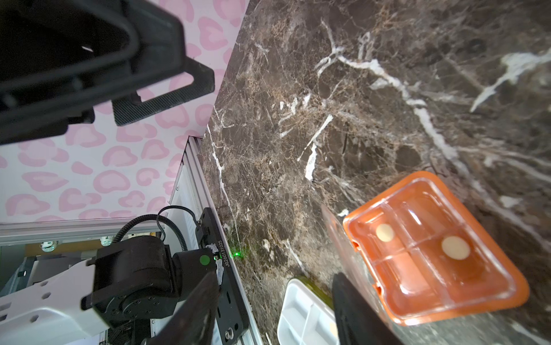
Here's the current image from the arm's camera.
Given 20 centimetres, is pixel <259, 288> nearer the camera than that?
No.
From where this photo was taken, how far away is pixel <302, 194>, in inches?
Looks like 8.0 inches.
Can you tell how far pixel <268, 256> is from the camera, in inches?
The depth is 9.3 inches.
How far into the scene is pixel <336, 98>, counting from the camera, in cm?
Around 18.0 centimetres.
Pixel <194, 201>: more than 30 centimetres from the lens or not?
Yes.
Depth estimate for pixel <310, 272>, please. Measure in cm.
Pixel <310, 272> sits about 18.8 centimetres away.
